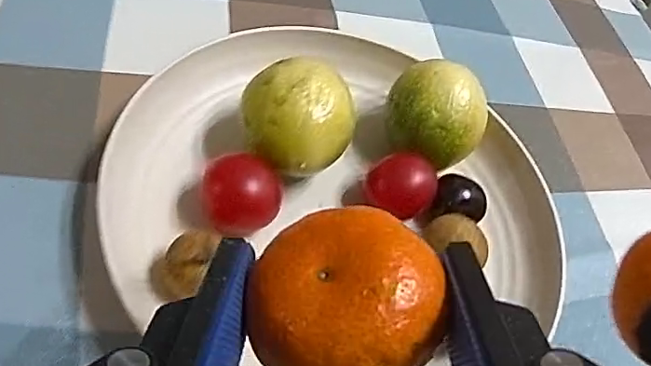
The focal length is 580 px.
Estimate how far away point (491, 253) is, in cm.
25.5
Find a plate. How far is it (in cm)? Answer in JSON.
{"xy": [183, 121], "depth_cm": 24.5}
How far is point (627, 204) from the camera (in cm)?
31.5
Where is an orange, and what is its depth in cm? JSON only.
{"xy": [348, 289], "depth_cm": 10.0}
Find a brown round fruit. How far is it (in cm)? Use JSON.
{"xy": [452, 226], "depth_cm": 22.8}
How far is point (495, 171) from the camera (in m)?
0.28
